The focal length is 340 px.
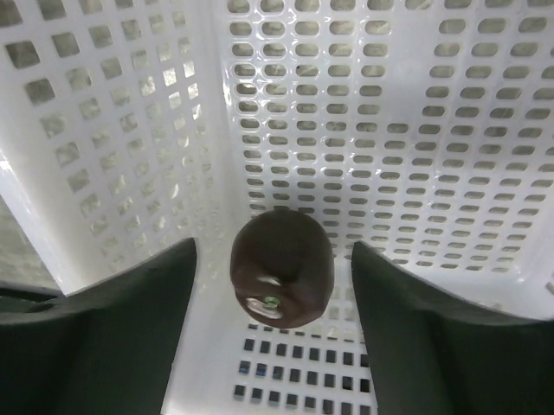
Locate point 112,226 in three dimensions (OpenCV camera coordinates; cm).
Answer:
(-7.0, 0.8, 13.8)

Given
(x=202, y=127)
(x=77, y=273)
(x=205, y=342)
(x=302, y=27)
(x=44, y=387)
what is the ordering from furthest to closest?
(x=205, y=342) > (x=202, y=127) > (x=302, y=27) > (x=77, y=273) > (x=44, y=387)

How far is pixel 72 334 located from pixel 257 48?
144 mm

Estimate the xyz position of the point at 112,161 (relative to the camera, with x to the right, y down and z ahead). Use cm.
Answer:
(-6.7, -1.7, 13.2)

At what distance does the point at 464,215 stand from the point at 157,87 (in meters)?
0.18

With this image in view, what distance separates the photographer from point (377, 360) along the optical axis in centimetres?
10.7

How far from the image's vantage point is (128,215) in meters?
0.14

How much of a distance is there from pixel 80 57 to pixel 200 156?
77mm

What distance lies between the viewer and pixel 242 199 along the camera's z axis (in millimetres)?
219

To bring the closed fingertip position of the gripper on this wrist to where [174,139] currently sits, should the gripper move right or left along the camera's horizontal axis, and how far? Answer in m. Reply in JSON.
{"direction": "left", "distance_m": 0.047}

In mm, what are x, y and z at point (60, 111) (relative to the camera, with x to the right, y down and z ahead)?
(-73, -31, 110)

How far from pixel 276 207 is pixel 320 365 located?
0.337 feet

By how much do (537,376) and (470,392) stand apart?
0.058ft

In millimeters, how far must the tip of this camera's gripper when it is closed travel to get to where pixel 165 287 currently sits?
50

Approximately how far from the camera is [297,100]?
0.577 feet

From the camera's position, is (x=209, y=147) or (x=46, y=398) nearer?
(x=46, y=398)

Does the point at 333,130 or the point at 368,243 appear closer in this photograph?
the point at 333,130

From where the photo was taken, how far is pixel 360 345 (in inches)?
8.56

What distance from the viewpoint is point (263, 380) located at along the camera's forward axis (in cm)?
20.5

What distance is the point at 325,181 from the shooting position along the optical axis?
0.20 metres

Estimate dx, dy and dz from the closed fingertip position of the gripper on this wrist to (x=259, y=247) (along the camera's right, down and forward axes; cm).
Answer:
(-0.8, 0.4, 3.2)

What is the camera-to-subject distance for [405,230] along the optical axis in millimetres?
215

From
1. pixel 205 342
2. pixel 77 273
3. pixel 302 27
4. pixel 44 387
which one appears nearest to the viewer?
pixel 44 387

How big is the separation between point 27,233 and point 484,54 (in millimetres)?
197

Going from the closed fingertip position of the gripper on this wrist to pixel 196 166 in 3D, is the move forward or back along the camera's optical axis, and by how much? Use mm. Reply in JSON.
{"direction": "forward", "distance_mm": 33}

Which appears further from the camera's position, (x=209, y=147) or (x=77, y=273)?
(x=209, y=147)

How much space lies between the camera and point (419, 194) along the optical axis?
19.7 centimetres
